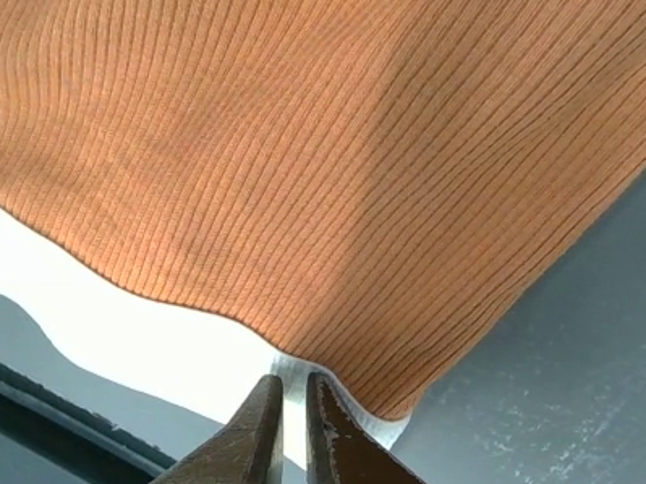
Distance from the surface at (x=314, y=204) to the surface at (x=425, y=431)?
approximately 6.6 cm

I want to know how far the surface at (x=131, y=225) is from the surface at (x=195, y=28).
approximately 4.6 cm

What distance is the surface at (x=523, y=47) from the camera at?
approximately 9.5 cm

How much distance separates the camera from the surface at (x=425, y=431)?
approximately 14.9 cm

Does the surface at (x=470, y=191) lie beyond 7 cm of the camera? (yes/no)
yes

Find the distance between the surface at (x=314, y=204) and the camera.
approximately 11.9 cm

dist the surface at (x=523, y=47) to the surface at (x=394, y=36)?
approximately 1.9 cm

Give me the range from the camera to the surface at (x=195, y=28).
approximately 11.1 cm

